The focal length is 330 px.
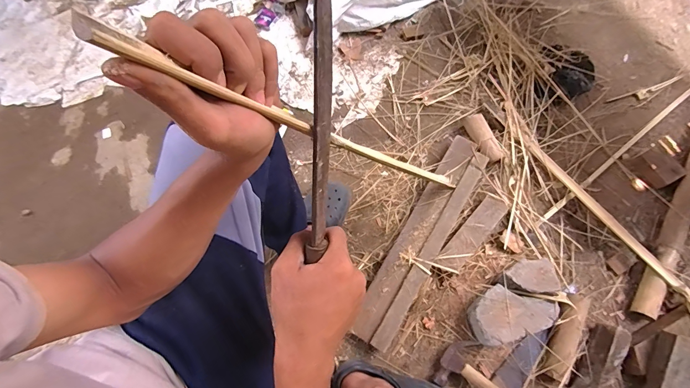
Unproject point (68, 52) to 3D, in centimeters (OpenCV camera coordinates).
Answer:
(-87.2, -44.6, 105.3)

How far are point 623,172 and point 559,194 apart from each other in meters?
0.172

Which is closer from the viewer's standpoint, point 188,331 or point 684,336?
point 188,331

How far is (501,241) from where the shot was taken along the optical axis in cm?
80.9

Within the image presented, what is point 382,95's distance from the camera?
0.967 metres

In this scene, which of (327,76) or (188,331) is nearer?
(327,76)

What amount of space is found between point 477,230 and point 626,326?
1.270ft

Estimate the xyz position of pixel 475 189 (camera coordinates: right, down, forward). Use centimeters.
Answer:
(34.5, -1.1, 87.9)

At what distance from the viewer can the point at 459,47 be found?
3.213 ft

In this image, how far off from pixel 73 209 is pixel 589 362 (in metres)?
1.323

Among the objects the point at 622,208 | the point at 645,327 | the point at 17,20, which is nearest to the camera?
the point at 645,327

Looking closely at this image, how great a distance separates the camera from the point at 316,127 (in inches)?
10.41

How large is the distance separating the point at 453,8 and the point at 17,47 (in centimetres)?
138.2

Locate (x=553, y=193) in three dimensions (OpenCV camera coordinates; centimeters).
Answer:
(53.4, -0.2, 85.5)

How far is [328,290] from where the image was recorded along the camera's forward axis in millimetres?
280

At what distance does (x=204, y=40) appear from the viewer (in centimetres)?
18.1

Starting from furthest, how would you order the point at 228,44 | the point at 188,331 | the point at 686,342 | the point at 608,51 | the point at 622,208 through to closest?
the point at 608,51
the point at 622,208
the point at 686,342
the point at 188,331
the point at 228,44

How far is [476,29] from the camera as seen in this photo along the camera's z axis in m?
0.977

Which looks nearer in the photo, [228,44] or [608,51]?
[228,44]

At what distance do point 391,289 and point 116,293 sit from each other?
0.567 meters

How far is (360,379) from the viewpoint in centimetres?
69.7

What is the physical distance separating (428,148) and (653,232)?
57.3cm

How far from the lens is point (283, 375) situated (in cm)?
27.2
